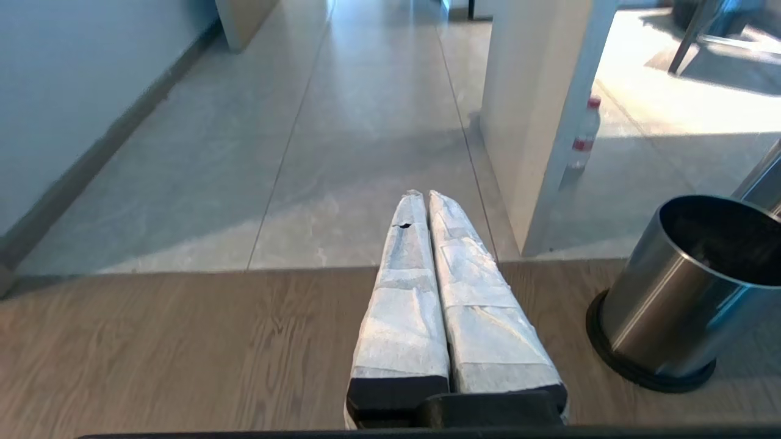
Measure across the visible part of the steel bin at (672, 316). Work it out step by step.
Physical size ≈ 36.2 cm
Edges: (628, 380), (751, 205)
Size in pixels = √((751 - 628)² + (380 - 205)²) = 214 px
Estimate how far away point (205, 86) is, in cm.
171.3
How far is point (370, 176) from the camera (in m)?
1.209
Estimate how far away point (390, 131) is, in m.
1.393
